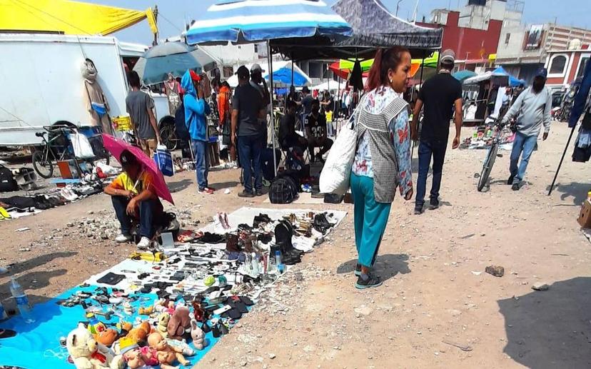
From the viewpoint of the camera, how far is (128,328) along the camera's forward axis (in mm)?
2873

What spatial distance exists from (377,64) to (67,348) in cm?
328

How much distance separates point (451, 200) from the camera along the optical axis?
5906 mm

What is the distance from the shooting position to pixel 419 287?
3389 millimetres

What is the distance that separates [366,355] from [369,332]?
0.86 ft

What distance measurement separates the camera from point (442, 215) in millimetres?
5211

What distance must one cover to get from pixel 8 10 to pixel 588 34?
5032 centimetres

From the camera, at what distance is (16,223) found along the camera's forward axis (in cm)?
570

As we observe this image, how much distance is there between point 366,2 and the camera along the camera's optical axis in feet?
24.4

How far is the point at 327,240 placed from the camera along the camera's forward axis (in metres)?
4.62

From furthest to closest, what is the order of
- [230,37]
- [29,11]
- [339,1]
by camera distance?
[29,11] → [339,1] → [230,37]

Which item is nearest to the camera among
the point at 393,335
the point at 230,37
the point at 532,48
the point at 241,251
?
the point at 393,335

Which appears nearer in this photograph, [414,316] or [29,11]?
[414,316]

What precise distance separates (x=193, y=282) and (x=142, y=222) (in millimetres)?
1367

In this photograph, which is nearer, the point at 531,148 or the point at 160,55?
the point at 531,148

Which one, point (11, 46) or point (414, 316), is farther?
point (11, 46)

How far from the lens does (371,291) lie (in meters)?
3.36

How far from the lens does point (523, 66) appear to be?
35312 mm

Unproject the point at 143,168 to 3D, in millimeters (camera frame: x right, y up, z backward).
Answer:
(-1932, 200, -4398)

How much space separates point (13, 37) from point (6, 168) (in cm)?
390

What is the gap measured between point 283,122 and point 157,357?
18.0 ft

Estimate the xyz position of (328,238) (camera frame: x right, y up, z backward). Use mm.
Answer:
(451, -728, -4695)

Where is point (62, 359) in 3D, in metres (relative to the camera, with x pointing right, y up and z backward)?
(-1.76, -1.32, -2.61)
